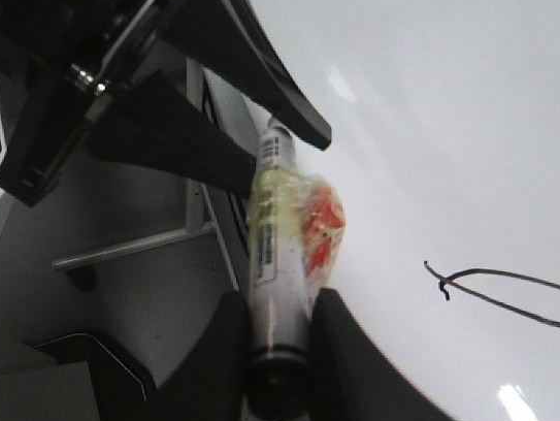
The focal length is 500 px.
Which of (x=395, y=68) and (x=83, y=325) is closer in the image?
(x=395, y=68)

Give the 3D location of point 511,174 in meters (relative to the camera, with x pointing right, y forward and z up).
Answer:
(0.111, 0.242, 0.017)

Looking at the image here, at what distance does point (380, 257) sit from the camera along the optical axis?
0.891 feet

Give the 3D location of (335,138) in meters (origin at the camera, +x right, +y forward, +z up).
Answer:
(0.033, 0.294, 0.042)

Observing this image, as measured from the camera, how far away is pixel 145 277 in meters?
1.179

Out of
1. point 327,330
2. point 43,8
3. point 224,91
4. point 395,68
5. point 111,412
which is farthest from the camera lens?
point 111,412

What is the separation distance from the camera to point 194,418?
2.68 inches

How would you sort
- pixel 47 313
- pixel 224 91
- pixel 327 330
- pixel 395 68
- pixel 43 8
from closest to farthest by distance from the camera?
pixel 327 330
pixel 43 8
pixel 395 68
pixel 224 91
pixel 47 313

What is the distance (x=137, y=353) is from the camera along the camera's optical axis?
3.652 feet

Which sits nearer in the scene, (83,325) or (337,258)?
(337,258)

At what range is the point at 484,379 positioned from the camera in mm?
239

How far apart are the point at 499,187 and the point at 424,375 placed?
9.9 centimetres

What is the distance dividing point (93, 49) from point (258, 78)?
54 millimetres

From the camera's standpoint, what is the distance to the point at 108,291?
45.51 inches

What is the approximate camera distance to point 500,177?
24.5 cm

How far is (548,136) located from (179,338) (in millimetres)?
1017

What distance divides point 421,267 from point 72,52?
0.188 m

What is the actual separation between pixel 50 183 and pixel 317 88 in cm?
16.8

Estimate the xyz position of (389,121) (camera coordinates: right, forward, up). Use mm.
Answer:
(60, 277, 49)

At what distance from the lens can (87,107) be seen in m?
0.177

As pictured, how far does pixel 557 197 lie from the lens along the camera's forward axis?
0.760 ft

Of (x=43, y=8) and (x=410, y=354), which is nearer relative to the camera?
(x=43, y=8)
